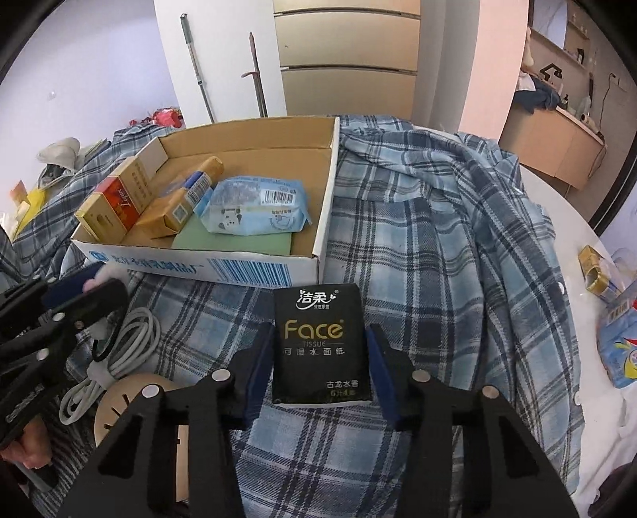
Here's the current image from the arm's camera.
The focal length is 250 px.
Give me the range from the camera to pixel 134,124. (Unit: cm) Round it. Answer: 186 cm.
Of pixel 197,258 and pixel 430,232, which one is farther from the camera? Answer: Pixel 430,232.
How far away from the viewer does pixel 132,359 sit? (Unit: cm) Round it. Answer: 11 cm.
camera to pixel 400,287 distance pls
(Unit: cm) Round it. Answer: 15 cm.
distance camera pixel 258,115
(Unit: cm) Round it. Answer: 134 cm.
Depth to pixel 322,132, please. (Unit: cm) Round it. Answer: 23 cm.
